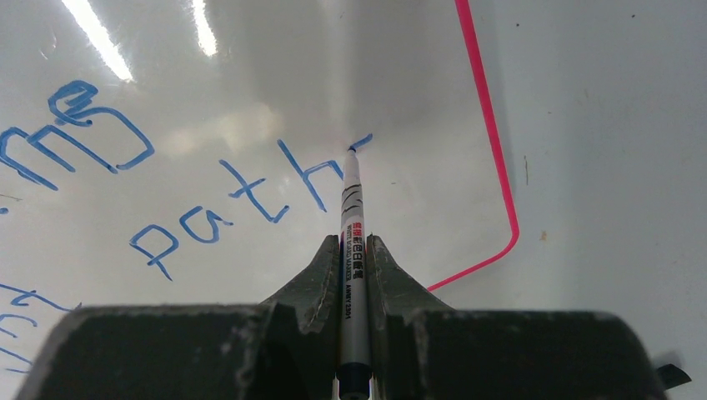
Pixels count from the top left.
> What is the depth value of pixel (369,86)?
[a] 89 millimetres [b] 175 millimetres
[b] 175 millimetres
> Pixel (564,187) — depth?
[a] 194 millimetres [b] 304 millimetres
[b] 304 millimetres
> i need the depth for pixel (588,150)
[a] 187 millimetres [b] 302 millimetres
[b] 302 millimetres
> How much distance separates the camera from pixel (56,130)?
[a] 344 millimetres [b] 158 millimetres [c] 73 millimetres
[b] 158 millimetres
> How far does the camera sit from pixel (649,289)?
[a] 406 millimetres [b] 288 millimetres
[b] 288 millimetres
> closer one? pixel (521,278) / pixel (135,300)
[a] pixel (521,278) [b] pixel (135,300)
[b] pixel (135,300)
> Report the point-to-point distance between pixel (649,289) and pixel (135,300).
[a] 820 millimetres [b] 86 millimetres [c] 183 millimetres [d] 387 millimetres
[d] 387 millimetres
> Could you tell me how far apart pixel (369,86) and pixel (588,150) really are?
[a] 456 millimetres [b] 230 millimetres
[b] 230 millimetres
